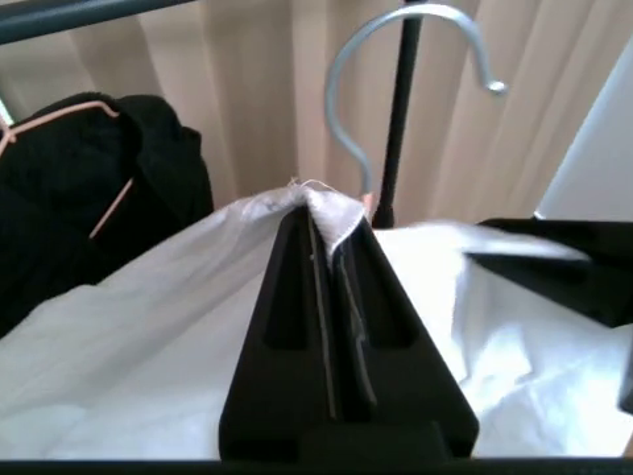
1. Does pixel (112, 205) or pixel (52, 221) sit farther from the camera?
pixel (112, 205)
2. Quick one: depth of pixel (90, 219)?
about 0.438 meters
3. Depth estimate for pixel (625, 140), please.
about 0.918 meters
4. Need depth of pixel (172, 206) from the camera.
about 0.474 meters
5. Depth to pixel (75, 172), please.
about 0.420 meters
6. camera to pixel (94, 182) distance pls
about 0.442 meters
